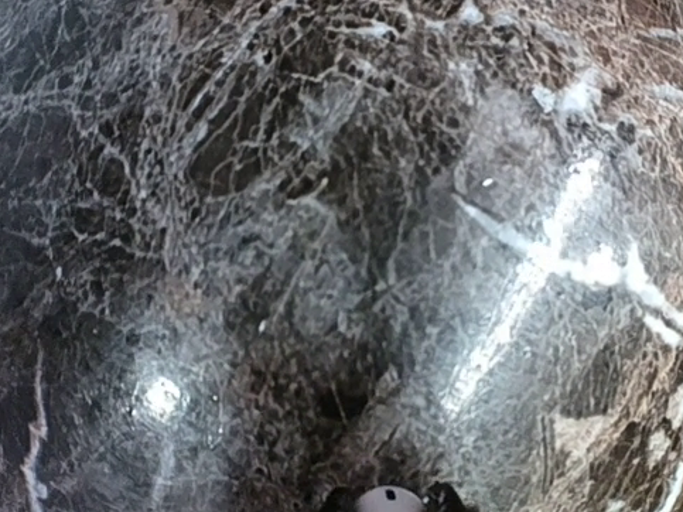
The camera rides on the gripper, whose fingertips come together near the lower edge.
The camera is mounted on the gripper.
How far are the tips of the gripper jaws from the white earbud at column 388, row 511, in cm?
1.2 cm.

